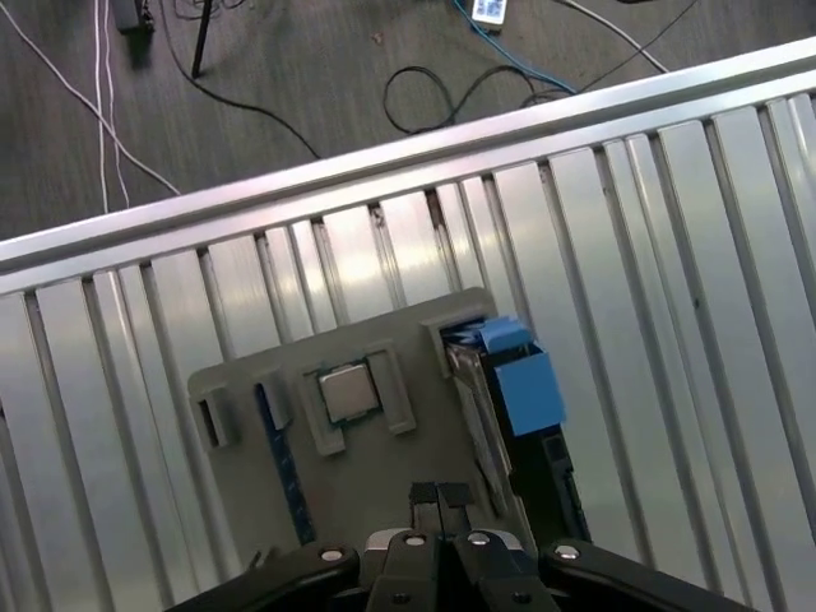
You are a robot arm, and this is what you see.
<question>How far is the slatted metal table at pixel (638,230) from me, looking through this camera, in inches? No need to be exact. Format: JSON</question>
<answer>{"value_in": 14}</answer>
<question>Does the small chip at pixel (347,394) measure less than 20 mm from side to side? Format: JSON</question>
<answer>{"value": false}</answer>
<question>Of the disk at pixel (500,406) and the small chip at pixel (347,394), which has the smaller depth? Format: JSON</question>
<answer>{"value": "disk"}</answer>
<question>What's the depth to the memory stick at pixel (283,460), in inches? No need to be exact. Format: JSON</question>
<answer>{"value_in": 12}</answer>
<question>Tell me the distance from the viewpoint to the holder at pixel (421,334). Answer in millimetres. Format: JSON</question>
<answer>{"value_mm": 332}</answer>
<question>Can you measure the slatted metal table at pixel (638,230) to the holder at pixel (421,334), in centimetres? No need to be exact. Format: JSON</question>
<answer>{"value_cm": 17}</answer>
